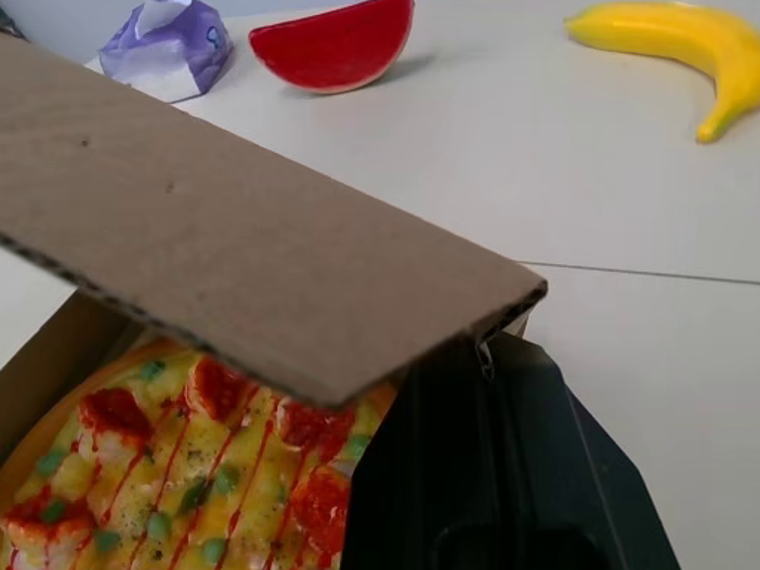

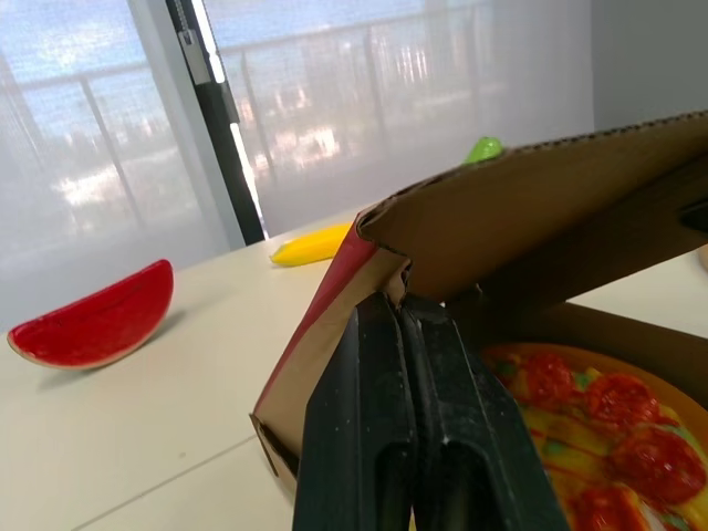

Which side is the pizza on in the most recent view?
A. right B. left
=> A
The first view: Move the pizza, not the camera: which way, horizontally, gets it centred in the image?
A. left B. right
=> B
